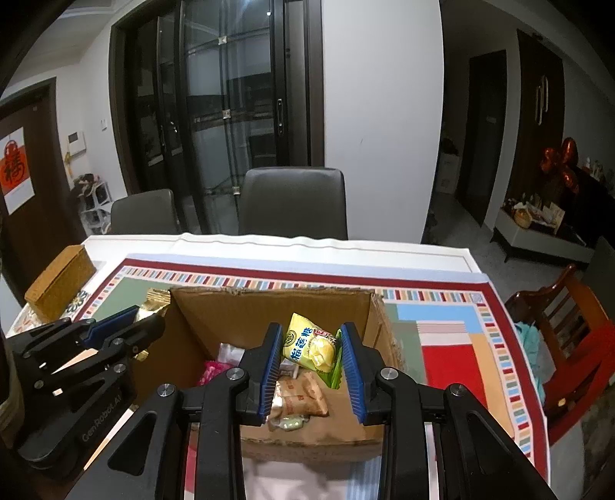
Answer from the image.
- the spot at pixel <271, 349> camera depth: 96 millimetres
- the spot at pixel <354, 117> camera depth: 981 millimetres
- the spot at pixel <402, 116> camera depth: 929 millimetres
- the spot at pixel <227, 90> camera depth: 1043 millimetres
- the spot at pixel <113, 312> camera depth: 391 millimetres
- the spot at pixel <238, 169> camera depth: 1369 millimetres
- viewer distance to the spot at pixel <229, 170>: 1380 millimetres
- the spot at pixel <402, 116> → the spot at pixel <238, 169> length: 1009 millimetres
